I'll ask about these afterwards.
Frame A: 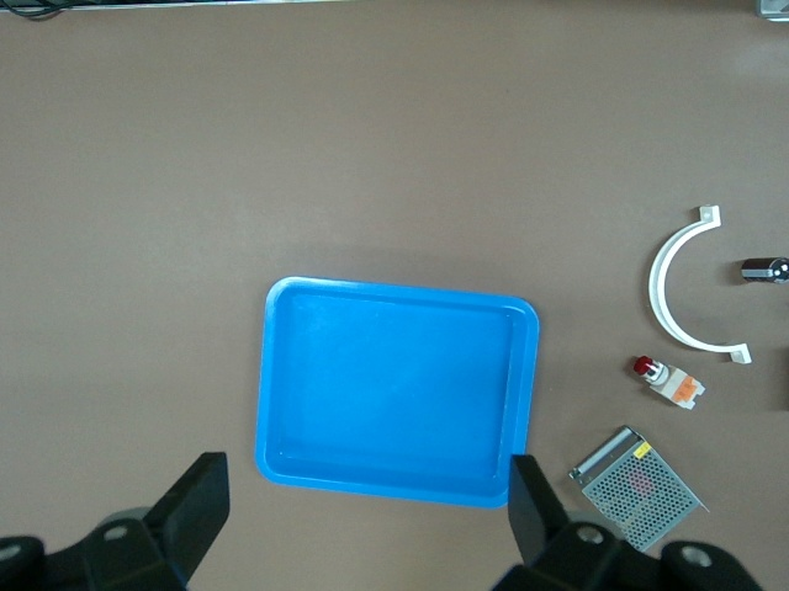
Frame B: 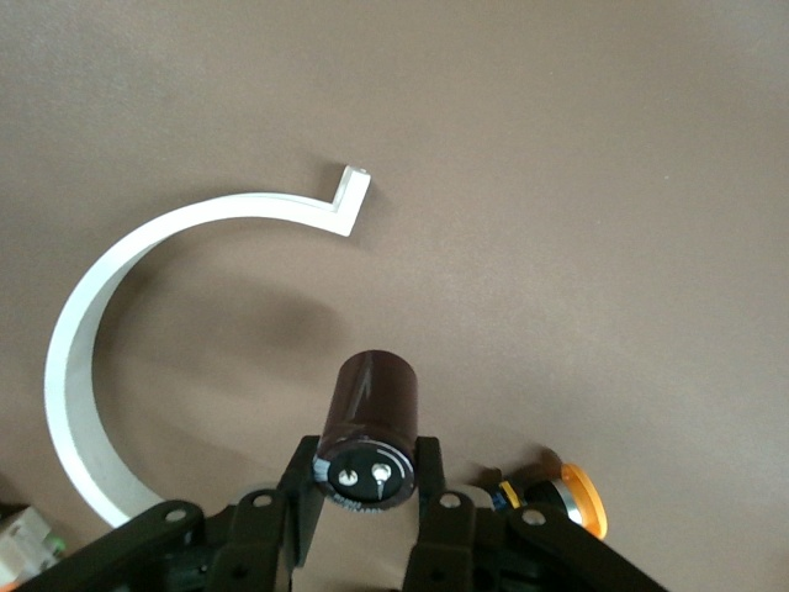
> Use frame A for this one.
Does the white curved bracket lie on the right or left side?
right
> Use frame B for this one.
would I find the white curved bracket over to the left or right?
left
